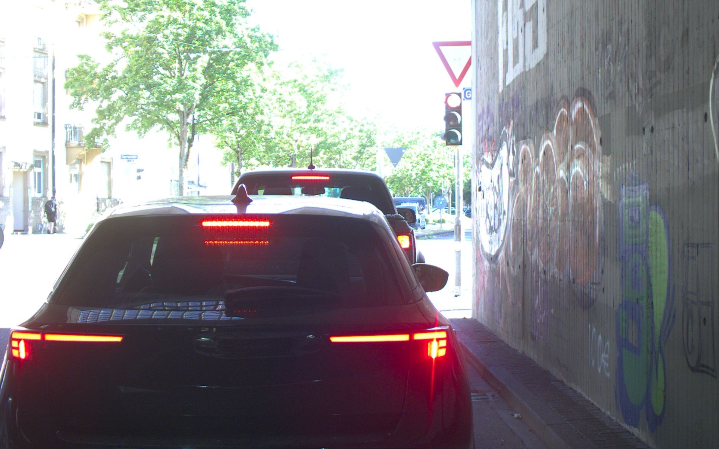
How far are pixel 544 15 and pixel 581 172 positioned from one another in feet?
7.15

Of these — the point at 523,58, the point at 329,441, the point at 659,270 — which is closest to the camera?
the point at 329,441

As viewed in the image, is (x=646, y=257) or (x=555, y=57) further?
(x=555, y=57)

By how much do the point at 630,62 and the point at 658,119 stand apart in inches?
32.5

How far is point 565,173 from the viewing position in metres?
10.3

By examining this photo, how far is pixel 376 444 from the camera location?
4.35 m

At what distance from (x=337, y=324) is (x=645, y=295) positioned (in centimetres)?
377

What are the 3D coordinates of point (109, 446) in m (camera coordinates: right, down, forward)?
(-0.83, 0.76, 4.30)

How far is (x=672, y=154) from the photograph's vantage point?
7.07 metres

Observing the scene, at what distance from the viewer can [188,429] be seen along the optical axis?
4282 mm

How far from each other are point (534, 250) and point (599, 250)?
286cm

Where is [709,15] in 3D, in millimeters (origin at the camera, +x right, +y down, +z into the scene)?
(1765, -1017, 6420)

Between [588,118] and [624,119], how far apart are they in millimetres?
1120

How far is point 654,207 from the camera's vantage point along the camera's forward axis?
7.51 metres

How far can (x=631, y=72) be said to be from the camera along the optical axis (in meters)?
8.14

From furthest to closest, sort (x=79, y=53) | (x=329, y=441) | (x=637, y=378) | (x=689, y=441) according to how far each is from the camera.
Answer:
(x=79, y=53) > (x=637, y=378) > (x=689, y=441) > (x=329, y=441)

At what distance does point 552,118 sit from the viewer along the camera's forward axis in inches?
432

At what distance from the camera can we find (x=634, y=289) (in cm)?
799

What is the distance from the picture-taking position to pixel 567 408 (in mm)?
8931

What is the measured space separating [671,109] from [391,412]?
334 centimetres

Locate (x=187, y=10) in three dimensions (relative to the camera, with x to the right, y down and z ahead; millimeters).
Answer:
(-7292, -8975, 55228)

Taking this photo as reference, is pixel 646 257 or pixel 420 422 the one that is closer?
pixel 420 422
